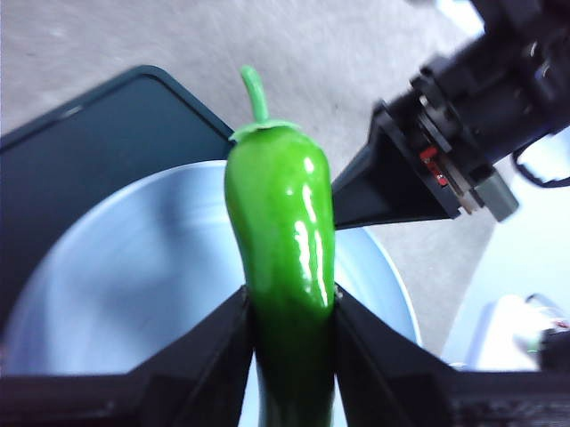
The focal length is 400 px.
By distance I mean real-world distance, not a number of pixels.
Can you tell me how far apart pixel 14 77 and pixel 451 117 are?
0.38m

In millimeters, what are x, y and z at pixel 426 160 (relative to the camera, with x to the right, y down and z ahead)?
(72, -29, 216)

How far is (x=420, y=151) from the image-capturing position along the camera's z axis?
21.6 cm

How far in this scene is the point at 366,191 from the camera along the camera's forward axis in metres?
0.23

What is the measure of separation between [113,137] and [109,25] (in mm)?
149

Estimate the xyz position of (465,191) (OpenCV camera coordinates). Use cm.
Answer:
(9.2, -1.2, 21.6)

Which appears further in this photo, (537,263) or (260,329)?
(537,263)

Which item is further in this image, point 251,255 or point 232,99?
point 232,99

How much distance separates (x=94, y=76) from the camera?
0.40 m

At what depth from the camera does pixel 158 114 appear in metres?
0.40

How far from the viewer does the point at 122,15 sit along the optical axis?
447mm

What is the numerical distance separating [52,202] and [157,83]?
0.537 ft

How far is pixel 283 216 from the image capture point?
0.348 feet

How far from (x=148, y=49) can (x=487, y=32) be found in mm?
361

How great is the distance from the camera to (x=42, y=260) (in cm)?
30.5

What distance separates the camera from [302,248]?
10.7cm

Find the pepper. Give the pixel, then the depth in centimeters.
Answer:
(283, 268), 10.8 centimeters

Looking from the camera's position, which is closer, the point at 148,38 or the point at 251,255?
the point at 251,255
